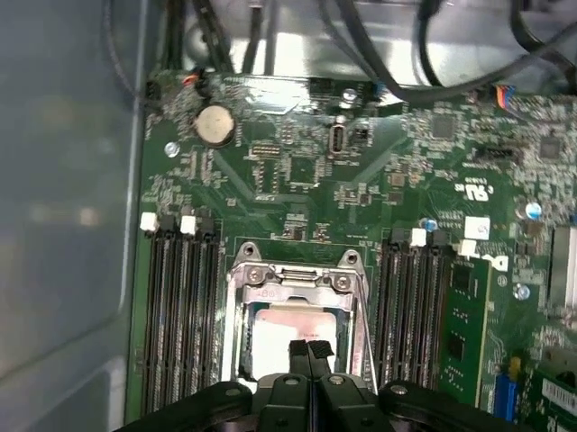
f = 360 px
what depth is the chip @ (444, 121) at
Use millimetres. 192
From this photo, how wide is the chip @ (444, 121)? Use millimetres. 13
